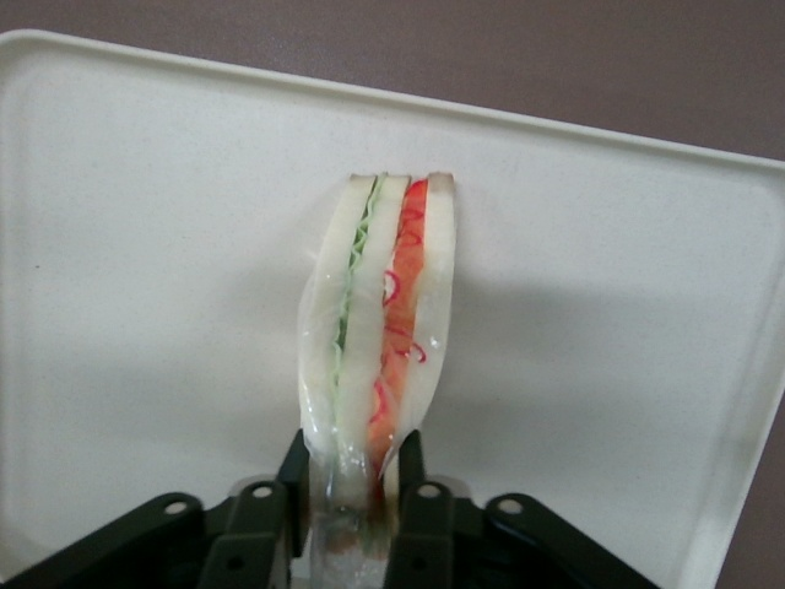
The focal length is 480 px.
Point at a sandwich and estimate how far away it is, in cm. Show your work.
Pixel: (382, 319)
Opposite edges: (298, 374), (437, 385)
Size in pixels = sqrt((437 - 298)^2 + (385 - 374)^2) = 139 px
True size: about 4.2 cm
Depth = focal length * true size / size in pixels = 480 * 4.2 / 139 = 14.5 cm
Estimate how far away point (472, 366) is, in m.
0.230
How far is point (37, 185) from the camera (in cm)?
20.9
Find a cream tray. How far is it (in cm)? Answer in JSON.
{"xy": [147, 246], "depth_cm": 21.5}
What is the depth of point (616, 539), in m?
0.253
